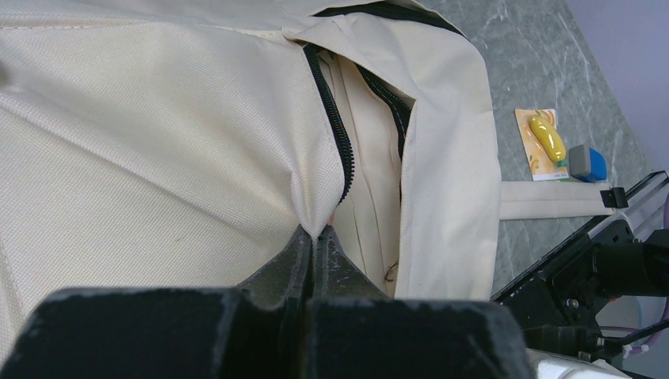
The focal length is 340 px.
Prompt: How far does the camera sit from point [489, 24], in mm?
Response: 486 millimeters

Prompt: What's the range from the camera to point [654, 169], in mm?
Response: 576 millimeters

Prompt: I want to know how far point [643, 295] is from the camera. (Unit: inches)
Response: 15.3 inches

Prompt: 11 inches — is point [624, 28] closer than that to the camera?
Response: No

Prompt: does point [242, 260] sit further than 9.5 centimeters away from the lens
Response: Yes

